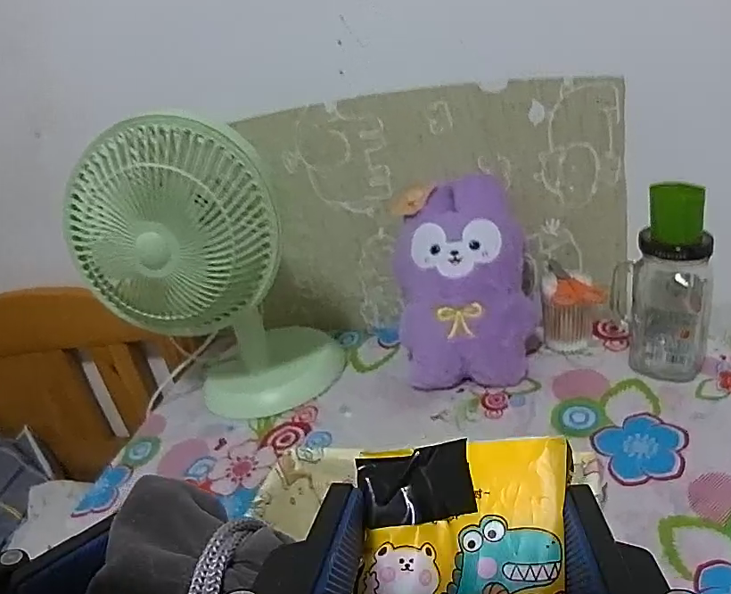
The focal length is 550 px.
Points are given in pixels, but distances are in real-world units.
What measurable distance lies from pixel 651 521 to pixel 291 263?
513 millimetres

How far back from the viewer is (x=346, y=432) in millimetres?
513

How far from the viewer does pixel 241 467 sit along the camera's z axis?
0.50m

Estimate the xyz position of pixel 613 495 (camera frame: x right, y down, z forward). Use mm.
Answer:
(183, 147, 361)

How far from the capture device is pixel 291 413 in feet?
1.85

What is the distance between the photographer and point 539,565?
0.311 ft

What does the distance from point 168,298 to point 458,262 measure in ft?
0.91

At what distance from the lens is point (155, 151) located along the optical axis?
1.405ft

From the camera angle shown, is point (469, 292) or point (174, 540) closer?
point (174, 540)

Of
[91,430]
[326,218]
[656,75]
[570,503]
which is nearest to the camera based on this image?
[570,503]

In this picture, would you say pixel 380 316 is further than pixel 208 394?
Yes

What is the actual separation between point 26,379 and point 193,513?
99.2 cm

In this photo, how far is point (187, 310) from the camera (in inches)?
19.35

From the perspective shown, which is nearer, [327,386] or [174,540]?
[174,540]

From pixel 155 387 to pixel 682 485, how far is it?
0.77 meters

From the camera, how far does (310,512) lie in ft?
1.12

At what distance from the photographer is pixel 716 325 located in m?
0.54

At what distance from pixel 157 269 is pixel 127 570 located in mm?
380

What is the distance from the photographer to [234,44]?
59.4 cm

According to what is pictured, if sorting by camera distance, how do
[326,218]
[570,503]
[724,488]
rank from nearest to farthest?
[570,503], [724,488], [326,218]

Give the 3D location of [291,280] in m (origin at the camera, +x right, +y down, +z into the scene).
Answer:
(-0.095, -0.022, 0.708)

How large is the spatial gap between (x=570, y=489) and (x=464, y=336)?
16.42 inches

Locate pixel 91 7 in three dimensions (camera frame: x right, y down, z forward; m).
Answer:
(-0.387, -0.398, 0.608)
